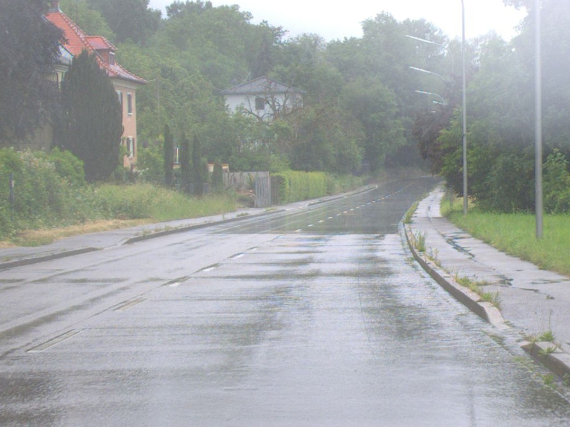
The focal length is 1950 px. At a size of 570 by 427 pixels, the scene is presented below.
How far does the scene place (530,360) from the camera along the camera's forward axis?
16861 millimetres

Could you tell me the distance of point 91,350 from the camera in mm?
18016

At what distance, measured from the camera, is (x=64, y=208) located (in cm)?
6199

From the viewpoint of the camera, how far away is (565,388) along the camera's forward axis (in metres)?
14.9

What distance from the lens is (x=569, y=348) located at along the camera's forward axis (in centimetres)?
1693

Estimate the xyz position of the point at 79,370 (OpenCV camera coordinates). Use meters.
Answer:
(-1.71, 1.30, 16.33)

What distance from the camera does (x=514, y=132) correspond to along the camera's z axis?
7484 centimetres

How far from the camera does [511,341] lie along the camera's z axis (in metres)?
19.2

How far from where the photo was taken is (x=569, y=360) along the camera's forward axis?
1620cm

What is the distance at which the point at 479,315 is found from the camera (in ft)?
75.5

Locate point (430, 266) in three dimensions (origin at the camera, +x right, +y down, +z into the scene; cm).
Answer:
(277, 102, 3716)
